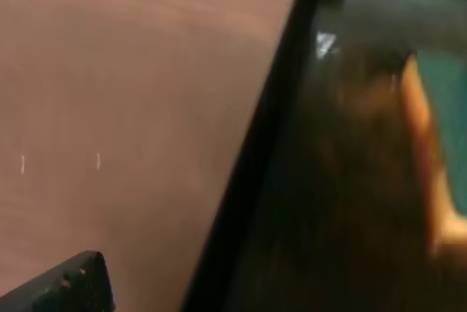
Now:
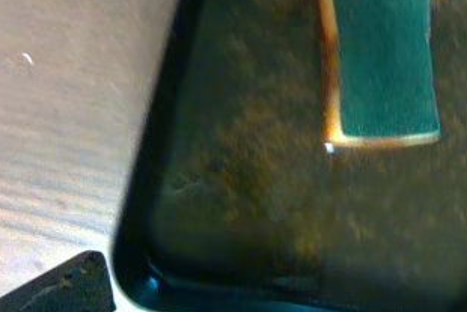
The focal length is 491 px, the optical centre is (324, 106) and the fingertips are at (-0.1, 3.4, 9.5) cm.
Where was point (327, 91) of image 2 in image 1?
[426, 185]
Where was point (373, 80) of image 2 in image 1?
out of view
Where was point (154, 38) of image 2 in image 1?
[233, 142]
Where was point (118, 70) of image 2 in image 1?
[192, 171]
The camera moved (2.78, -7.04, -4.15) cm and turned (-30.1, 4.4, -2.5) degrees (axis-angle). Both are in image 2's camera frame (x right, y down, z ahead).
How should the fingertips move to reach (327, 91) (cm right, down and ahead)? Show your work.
Same point in image 1: (426, 185)
Lens distortion: small
With the camera's turn undone = (426, 185) rotated by (30.1, -4.4, 2.5) degrees = (393, -78)
Disparity in y = -78 − 91 = -169 px
Pixels from centre = -78 − 106 = -184 px
Depth = (focal length × move down − pixels from centre × move ahead) ÷ disparity = (491 × (-7.04) − (-184) × (-4.15)) ÷ (-169) = (-3456.64 − 763.6) ÷ (-169) = -4220.24 ÷ (-169) = 25.0 cm
Right of the camera = (x − centre x) × depth ÷ focal length = (327 − 324) × 25.0 ÷ 491 = 0.2 cm
Down from the camera = (y − centre y) × depth ÷ focal length = (91 − 106) × 25.0 ÷ 491 = -0.8 cm
From the fingertips = (right, down, depth) − fingertips = (0.2, -0.8, 25.0) − (-0.1, 3.4, 9.5) = (0.3, -4.2, 15.5) cm
Would the fingertips close on that exact spot? no
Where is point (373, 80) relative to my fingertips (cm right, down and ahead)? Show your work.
Same point in image 1: out of view, so can't triangulate
Depth by eye ≈ 23.4 cm
Right of the camera = (x − centre x) × depth ÷ focal length = (373 − 324) × 23.4 ÷ 491 = 2.3 cm
Down from the camera = (y − centre y) × depth ÷ focal length = (80 − 106) × 23.4 ÷ 491 = -1.2 cm
From the fingertips = (right, down, depth) − fingertips = (2.3, -1.2, 23.4) − (-0.1, 3.4, 9.5) = (2.4, -4.6, 13.9) cm
Would the fingertips close on that exact spot? no
